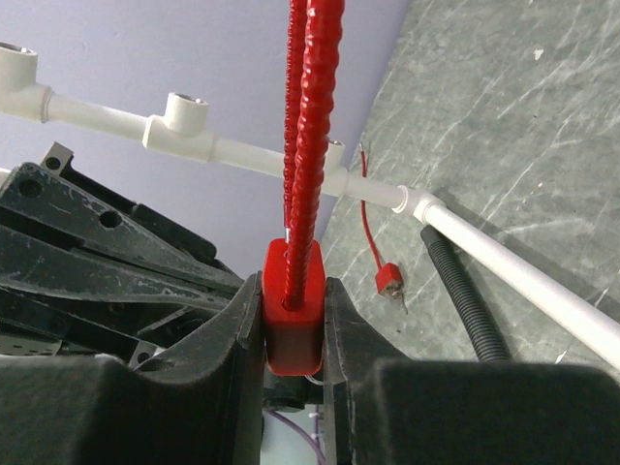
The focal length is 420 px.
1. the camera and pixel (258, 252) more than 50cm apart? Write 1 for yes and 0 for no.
1
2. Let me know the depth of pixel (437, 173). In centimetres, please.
51.8cm.
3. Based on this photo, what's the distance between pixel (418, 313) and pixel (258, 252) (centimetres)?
39.7cm or so.
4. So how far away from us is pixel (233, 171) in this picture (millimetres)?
About 740mm from the camera.
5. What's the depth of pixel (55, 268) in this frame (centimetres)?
About 16.6cm from the camera.
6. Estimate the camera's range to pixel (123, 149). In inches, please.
26.9in, roughly.
